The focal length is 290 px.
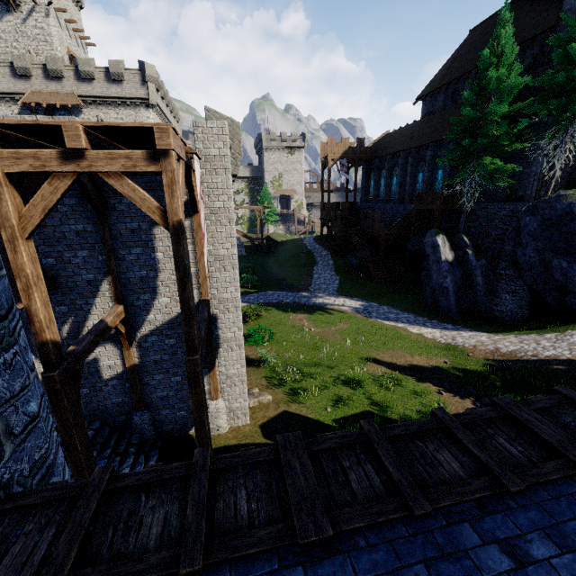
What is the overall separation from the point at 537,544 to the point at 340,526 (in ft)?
5.27

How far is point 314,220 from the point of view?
7612 centimetres

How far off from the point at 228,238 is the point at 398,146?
32.8m

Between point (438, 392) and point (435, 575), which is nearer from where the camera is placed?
point (435, 575)

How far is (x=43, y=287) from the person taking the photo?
17.8ft

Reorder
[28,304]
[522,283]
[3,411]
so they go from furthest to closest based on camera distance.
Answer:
[522,283]
[28,304]
[3,411]

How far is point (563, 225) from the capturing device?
15984mm

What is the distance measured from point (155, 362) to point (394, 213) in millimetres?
32827

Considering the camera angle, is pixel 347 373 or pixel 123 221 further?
pixel 347 373

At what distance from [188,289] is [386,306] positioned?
2131cm

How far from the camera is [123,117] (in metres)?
33.6

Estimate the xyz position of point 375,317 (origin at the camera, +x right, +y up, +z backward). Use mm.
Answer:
(6751, -2250, -22156)

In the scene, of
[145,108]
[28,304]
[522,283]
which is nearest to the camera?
[28,304]

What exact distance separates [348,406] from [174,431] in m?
7.11

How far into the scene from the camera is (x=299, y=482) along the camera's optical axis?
284cm

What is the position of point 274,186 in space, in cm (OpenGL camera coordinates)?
(-317, 2457, -6988)

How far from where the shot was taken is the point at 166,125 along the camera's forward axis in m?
4.79

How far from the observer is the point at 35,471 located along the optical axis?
3.25m

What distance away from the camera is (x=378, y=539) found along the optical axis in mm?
2426

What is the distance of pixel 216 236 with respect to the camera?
927 centimetres

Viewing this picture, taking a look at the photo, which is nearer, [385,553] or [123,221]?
[385,553]

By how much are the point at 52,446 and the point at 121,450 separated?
7503 mm

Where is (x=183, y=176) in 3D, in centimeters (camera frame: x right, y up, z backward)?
(-221, 234, -606)
